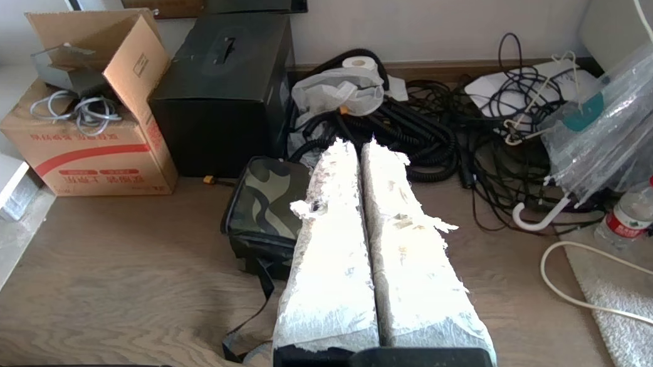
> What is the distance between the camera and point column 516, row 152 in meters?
1.005 metres
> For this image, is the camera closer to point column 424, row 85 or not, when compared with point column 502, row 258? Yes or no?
no
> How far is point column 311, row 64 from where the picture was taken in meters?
1.234 metres
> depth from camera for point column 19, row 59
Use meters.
1.203 metres
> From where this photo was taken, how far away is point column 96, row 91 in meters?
0.871 metres
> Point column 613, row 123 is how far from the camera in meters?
0.688 metres
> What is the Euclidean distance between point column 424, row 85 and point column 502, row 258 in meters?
0.603 metres
